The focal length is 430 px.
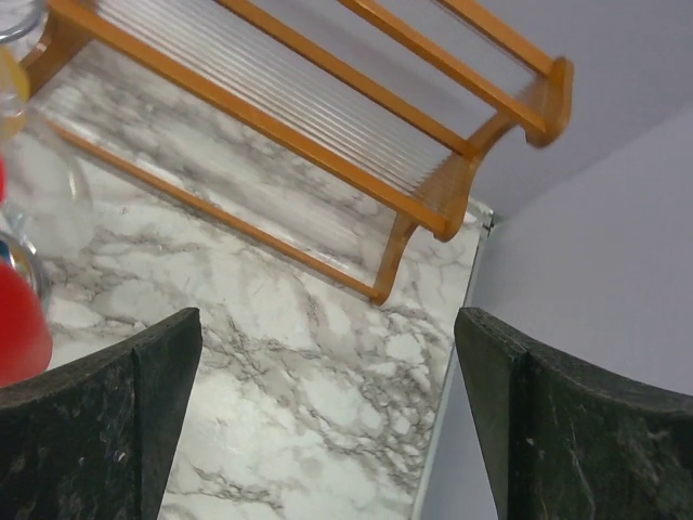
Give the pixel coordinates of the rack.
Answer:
(326, 108)

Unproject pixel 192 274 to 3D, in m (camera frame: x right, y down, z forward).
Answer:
(-0.181, 0.015, 0.492)

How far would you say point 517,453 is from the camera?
0.10 meters

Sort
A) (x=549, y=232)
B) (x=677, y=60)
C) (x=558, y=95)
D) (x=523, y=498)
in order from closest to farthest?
(x=523, y=498) → (x=558, y=95) → (x=677, y=60) → (x=549, y=232)

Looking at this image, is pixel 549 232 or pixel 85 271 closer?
pixel 85 271

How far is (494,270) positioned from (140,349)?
66.9 centimetres

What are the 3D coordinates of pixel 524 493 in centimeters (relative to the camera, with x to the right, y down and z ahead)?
(4.0, 5.2, 9.5)

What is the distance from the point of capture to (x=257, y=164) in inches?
22.77

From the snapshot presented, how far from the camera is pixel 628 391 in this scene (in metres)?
0.07

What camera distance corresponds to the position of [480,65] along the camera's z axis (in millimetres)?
430

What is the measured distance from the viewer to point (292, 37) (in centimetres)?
46.4

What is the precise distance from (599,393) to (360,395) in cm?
47.5

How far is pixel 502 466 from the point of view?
0.11 metres

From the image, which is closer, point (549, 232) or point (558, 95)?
point (558, 95)

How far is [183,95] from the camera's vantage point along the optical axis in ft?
1.86

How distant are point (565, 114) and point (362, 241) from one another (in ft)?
1.02

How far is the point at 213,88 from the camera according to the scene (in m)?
0.41

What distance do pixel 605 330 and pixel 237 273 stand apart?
1.372ft
